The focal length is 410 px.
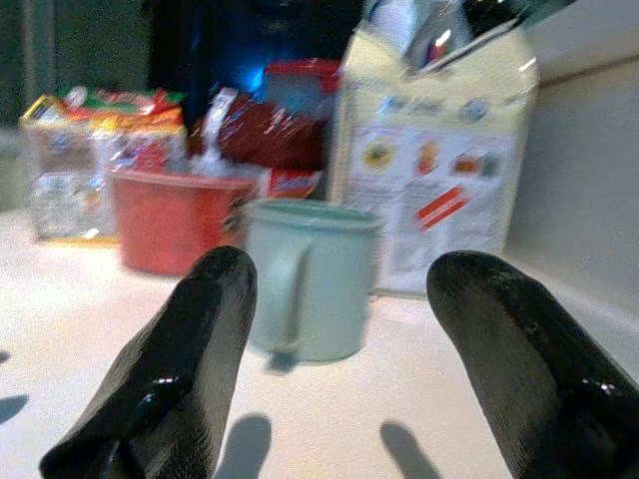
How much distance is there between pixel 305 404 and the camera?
18.2 cm

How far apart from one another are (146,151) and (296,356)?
0.946 ft

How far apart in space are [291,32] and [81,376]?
0.476 metres

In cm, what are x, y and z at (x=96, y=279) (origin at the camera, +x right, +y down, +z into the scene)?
(-17.1, 3.4, 31.0)

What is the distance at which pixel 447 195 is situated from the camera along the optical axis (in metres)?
0.329

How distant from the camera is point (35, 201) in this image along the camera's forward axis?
1.260ft

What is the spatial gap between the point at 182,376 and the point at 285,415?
0.128m

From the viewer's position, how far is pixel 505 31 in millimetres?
340

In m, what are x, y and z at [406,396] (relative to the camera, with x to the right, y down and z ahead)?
(0.043, 0.079, 0.198)

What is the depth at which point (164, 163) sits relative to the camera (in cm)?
41.7

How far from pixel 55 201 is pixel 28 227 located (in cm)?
9.1

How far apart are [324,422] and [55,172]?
359 mm

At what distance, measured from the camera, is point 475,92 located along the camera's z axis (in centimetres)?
32.1

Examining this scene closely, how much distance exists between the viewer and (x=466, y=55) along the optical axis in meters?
0.359

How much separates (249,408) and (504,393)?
129 mm

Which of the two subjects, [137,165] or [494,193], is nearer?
[494,193]

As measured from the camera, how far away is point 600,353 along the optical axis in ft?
0.203

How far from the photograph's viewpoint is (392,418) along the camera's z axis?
0.587 feet

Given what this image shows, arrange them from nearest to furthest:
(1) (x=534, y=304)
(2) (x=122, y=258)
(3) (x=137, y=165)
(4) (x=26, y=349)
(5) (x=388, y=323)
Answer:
1. (1) (x=534, y=304)
2. (4) (x=26, y=349)
3. (5) (x=388, y=323)
4. (2) (x=122, y=258)
5. (3) (x=137, y=165)

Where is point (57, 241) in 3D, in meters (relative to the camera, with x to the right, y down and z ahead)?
(-0.256, 0.006, 0.396)

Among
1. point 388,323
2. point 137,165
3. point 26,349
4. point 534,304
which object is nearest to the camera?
point 534,304

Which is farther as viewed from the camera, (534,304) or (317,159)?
(317,159)

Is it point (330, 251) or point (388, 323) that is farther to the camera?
point (388, 323)
